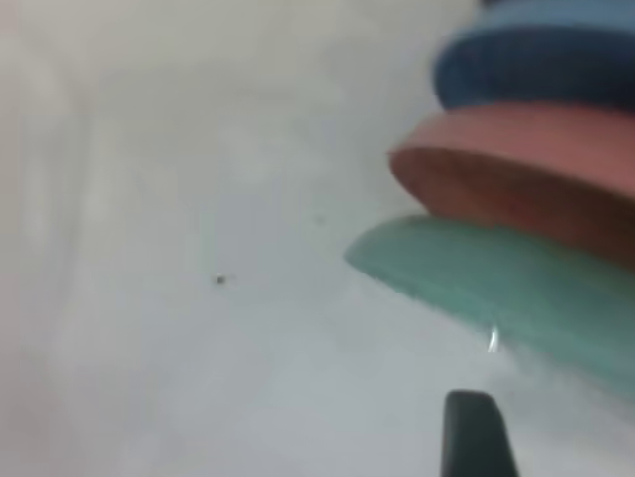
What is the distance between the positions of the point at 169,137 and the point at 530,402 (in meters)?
0.231

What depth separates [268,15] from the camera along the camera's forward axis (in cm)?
40.3

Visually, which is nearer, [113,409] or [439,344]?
[439,344]

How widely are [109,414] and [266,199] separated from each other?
0.476ft

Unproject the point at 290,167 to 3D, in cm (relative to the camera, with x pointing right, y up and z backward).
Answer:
(-1.4, 3.7, -39.2)

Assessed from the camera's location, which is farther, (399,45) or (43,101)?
(43,101)

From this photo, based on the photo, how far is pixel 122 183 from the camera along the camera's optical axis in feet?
1.363

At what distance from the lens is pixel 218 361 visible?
39.4 centimetres

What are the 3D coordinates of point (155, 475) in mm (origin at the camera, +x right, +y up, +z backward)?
(-86, -126, -400)

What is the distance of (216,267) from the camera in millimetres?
398

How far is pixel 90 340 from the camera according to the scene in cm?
41.4

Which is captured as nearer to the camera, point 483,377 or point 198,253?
point 483,377

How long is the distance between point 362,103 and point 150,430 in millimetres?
206

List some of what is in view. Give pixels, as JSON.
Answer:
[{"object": "pink plate", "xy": [559, 166]}]

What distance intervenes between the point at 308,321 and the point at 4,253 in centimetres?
18.2

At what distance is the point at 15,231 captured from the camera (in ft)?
1.413

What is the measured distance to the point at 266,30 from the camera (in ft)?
1.320

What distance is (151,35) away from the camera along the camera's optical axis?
0.419m
